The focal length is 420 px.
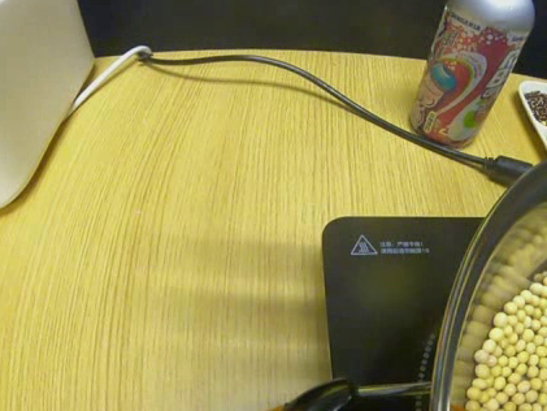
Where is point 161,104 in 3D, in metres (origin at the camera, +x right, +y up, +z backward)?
(-0.089, 0.087, -0.306)

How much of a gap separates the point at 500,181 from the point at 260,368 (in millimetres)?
193

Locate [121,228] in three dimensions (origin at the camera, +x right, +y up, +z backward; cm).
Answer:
(-8.8, -1.3, -22.9)

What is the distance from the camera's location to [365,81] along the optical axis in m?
0.316

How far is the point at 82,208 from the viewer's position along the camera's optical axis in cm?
24.2

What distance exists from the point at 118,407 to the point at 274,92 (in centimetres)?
25.4

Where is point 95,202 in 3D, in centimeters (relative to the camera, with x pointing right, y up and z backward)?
(-11.2, 0.4, -24.4)

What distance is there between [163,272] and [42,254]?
3.30 inches

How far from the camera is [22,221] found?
23.8cm

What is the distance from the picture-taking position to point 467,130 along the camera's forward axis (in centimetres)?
25.0

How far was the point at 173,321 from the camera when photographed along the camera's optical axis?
0.190 m

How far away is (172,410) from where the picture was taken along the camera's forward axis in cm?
16.0

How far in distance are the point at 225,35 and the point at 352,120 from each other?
174 mm

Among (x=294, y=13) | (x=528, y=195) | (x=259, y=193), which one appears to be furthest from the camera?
(x=294, y=13)

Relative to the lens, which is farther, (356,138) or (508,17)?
(356,138)

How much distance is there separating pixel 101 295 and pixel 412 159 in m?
0.205

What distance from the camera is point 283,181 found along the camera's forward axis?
0.245 meters

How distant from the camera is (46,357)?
0.178 m

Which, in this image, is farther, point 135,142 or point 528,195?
point 135,142

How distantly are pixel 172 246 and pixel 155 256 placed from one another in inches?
0.44

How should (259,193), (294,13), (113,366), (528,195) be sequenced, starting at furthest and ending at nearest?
(294,13) > (259,193) > (113,366) > (528,195)

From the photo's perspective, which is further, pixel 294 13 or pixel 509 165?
pixel 294 13

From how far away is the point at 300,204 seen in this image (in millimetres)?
232
